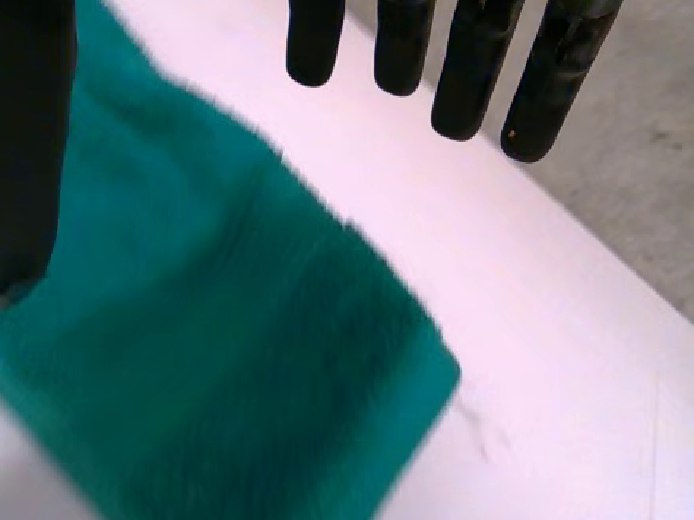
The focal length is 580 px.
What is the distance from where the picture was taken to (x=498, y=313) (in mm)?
366

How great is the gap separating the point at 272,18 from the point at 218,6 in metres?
0.063

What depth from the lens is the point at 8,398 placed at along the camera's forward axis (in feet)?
0.530

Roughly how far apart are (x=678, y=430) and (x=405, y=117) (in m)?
0.313

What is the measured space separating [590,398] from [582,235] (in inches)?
10.02

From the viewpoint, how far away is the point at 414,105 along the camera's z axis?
55.1 centimetres

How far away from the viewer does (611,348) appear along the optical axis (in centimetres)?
43.1

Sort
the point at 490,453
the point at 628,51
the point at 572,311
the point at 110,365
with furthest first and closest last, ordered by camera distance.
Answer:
1. the point at 628,51
2. the point at 572,311
3. the point at 490,453
4. the point at 110,365

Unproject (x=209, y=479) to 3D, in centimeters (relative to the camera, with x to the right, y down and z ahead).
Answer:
(-4.3, 6.8, 17.6)

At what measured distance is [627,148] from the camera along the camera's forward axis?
0.567 metres

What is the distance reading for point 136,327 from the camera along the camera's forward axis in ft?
0.632

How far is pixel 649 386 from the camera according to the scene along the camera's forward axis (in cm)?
42.5

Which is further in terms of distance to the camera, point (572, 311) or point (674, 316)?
point (674, 316)

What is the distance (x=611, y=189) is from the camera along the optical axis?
585mm

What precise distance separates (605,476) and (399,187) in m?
0.213

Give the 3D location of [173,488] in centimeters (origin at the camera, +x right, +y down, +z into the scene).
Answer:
(-5.2, 6.8, 17.0)

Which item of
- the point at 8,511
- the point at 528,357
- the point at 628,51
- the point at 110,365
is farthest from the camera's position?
the point at 628,51

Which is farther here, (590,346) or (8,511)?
(590,346)

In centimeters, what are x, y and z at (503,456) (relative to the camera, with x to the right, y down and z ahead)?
(7.2, 9.2, 27.5)

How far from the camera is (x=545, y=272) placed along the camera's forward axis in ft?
1.496

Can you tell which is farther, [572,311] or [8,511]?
[572,311]

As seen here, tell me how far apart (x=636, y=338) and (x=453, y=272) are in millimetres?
201

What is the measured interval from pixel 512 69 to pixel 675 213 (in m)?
0.209
